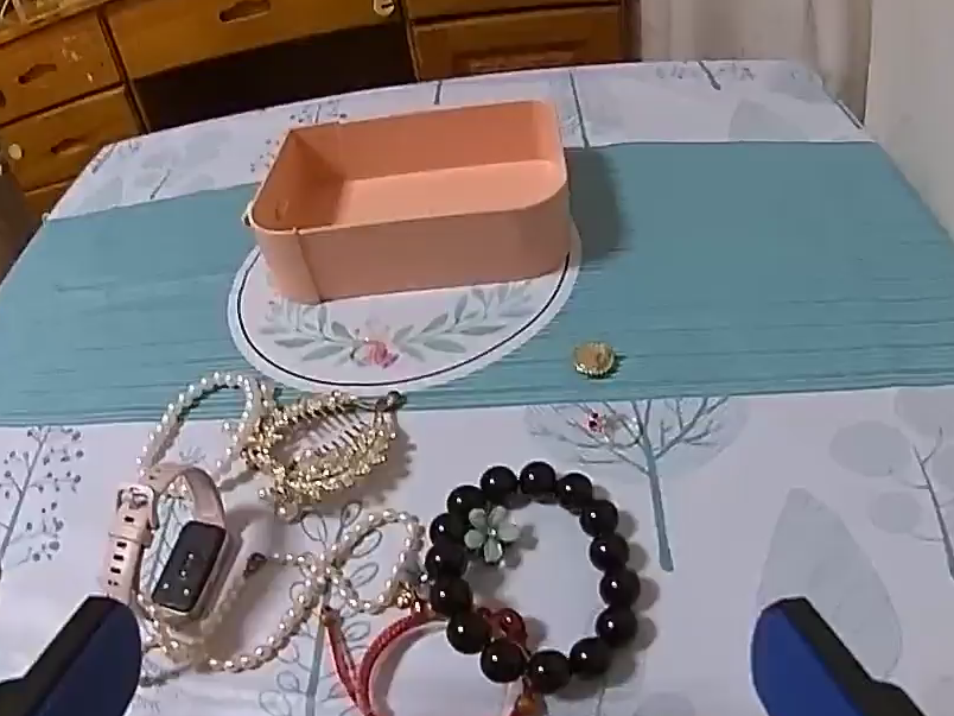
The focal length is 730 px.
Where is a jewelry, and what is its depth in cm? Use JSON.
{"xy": [481, 631], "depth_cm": 23.6}
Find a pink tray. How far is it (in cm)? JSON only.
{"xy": [342, 228], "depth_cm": 36.4}
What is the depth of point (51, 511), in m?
0.327
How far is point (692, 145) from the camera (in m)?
0.455
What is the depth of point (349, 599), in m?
0.271
